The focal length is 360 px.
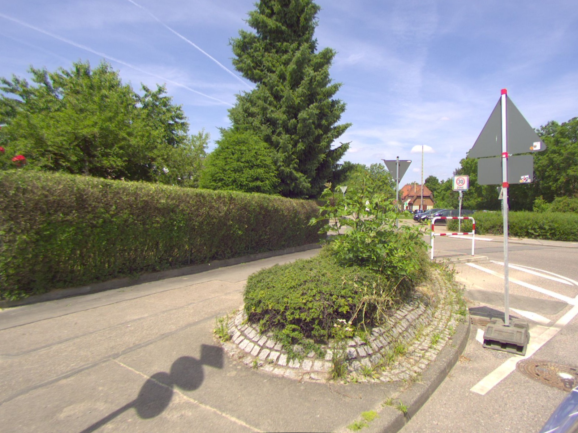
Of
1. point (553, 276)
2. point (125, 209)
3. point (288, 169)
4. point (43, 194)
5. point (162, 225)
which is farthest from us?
point (288, 169)

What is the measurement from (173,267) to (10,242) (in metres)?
2.69

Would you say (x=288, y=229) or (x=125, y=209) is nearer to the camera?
(x=125, y=209)

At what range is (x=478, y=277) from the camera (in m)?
8.37

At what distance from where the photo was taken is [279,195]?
11.0m

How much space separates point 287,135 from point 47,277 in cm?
769

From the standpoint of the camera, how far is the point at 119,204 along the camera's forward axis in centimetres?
585

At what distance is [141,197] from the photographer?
20.0 ft

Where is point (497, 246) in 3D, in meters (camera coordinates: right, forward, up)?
(9.24, 15.71, -1.26)

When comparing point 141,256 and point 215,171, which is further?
point 215,171

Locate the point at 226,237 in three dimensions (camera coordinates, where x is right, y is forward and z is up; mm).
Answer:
(-1442, 8371, -479)

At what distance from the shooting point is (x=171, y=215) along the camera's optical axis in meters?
6.66

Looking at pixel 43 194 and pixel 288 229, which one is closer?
pixel 43 194

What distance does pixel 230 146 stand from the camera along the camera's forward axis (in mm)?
10298

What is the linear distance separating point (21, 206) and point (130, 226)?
5.15ft

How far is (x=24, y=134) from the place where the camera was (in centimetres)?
1145

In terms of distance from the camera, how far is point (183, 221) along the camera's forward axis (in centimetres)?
693

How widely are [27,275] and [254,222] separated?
498 centimetres

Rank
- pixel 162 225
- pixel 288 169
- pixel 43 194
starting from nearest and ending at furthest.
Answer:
pixel 43 194, pixel 162 225, pixel 288 169

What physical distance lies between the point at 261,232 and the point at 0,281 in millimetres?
5564

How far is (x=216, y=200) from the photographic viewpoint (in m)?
7.91

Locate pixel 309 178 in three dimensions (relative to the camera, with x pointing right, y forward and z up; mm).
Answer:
(655, 11749, 1192)

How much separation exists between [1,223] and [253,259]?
5.32 m
